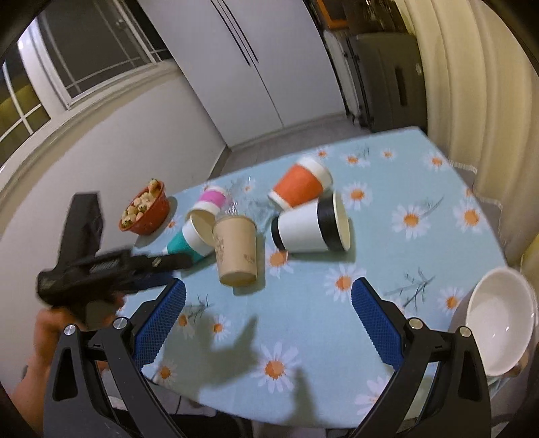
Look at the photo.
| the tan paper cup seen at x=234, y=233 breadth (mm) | 57 |
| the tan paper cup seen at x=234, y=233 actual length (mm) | 100 |
